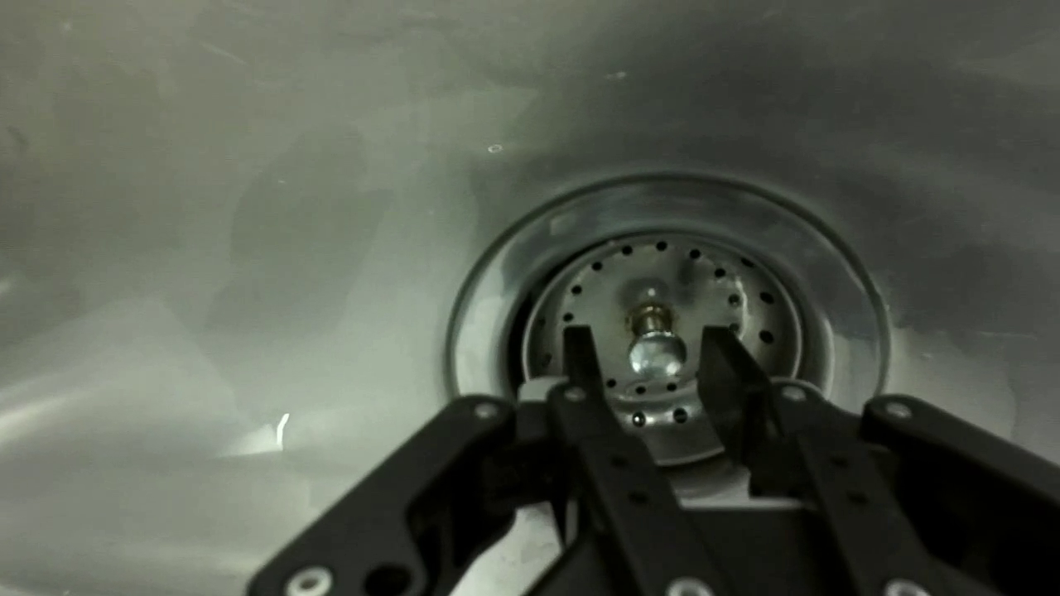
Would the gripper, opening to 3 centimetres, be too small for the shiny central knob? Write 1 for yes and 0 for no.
0
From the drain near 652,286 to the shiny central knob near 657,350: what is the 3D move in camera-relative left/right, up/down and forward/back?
right by 0.2 centimetres / down by 1.7 centimetres / forward by 0.7 centimetres
